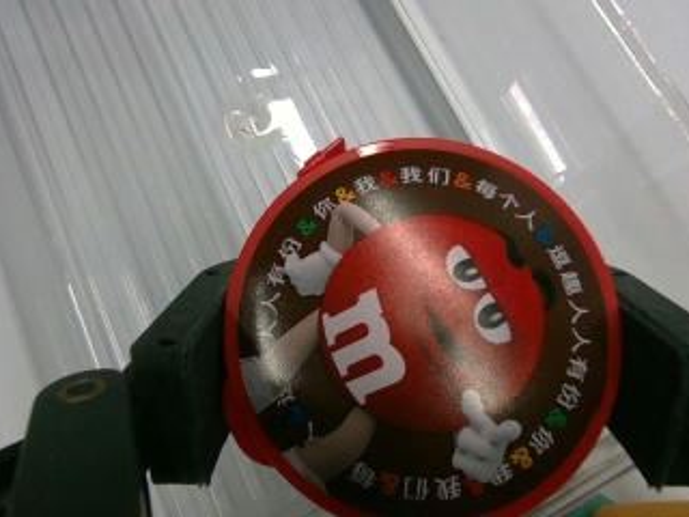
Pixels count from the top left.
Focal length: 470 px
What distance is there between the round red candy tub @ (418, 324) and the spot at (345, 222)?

~2.1cm

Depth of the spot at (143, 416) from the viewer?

Approximately 6.8cm.

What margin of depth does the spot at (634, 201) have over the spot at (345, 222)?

Looks like 9.0cm.

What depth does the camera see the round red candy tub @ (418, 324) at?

7.7cm or so.

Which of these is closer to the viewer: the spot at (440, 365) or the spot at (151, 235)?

The closer one is the spot at (440, 365).

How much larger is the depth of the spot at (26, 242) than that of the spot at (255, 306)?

Roughly 7.6cm farther from the camera.

